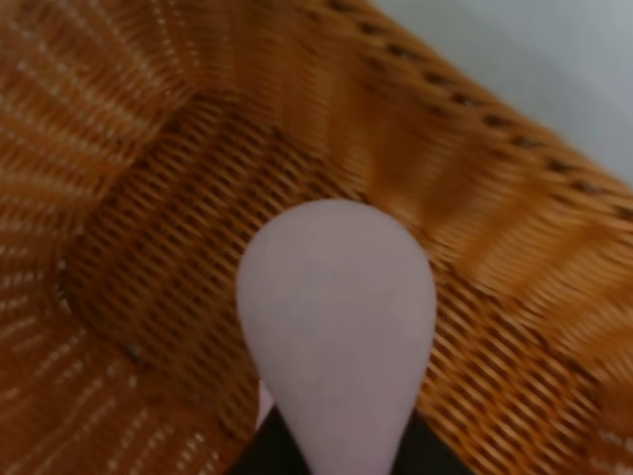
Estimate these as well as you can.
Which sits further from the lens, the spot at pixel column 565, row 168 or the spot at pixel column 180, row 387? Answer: The spot at pixel column 180, row 387
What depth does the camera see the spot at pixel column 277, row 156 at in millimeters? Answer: Around 258 mm
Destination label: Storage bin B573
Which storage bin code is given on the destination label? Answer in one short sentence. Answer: The storage bin code is B573.
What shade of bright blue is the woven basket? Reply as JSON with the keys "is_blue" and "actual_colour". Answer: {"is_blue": false, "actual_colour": "orange-brown"}
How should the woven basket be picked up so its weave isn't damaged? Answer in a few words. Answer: Gently, by its rim
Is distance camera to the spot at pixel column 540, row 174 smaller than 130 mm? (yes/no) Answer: No
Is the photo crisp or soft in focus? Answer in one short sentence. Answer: The photo is soft and blurry.
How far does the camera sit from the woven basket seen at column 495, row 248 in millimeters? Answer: Around 222 mm
